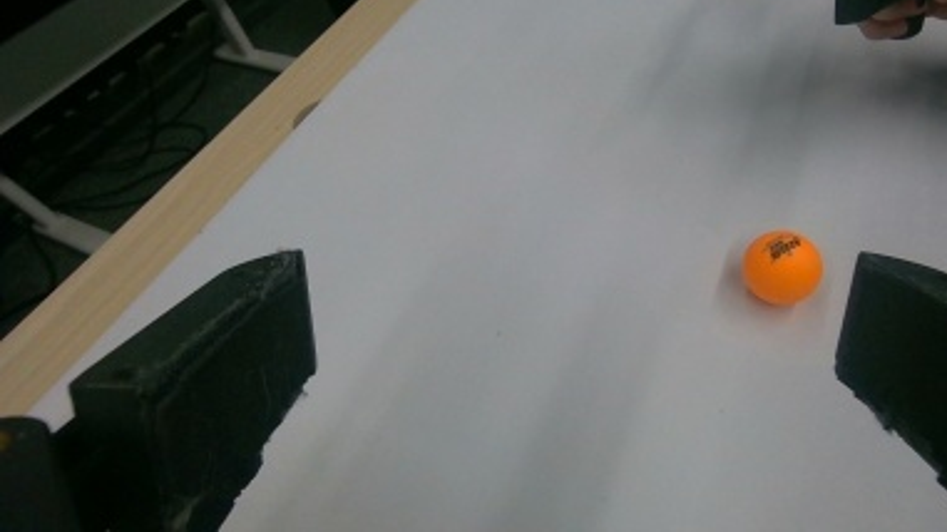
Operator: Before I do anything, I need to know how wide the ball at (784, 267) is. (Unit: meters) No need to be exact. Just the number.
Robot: 0.04
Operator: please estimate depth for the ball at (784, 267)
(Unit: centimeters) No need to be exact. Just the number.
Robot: 28
